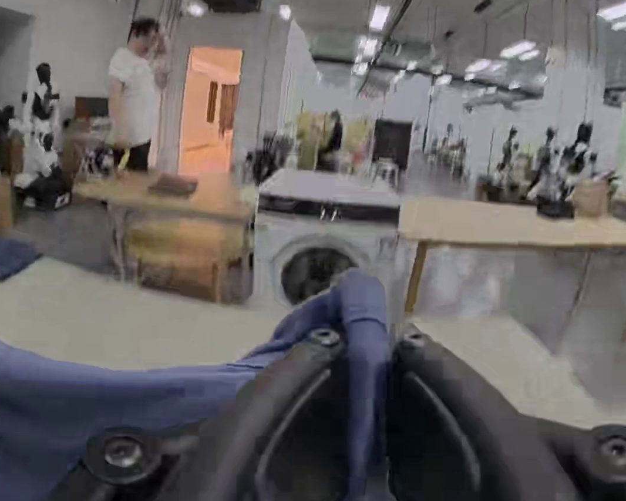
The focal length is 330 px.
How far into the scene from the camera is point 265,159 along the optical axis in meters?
2.616

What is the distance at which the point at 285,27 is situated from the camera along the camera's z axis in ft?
17.089

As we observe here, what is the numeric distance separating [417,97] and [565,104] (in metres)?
3.555

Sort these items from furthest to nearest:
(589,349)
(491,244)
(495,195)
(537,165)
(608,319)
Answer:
1. (495,195)
2. (537,165)
3. (608,319)
4. (589,349)
5. (491,244)

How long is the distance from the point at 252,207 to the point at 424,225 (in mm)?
772

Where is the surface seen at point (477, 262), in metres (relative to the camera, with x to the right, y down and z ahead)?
(1.620, 0.178, 3.083)

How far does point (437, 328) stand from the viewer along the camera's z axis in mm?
953

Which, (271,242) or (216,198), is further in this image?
(216,198)

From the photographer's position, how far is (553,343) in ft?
5.553

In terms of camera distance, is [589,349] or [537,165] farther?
[537,165]

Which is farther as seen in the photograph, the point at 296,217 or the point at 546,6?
the point at 546,6

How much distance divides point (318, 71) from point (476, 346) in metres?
7.813

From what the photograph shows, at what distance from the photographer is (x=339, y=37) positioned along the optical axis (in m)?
6.962

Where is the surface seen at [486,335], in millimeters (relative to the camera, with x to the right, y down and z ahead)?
(502, 279, 902)

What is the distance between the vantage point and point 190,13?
5082 millimetres

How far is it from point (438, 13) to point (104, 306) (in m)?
9.109

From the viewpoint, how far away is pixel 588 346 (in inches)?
62.99

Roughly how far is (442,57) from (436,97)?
120.7 centimetres

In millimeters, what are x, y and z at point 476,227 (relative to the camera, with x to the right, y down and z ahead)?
(761, -88, 1436)

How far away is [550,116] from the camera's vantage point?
4738 millimetres

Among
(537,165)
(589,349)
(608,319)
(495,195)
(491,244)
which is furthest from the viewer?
(495,195)

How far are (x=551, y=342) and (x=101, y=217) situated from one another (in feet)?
13.239

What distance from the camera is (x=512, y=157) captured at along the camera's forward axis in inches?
210.36
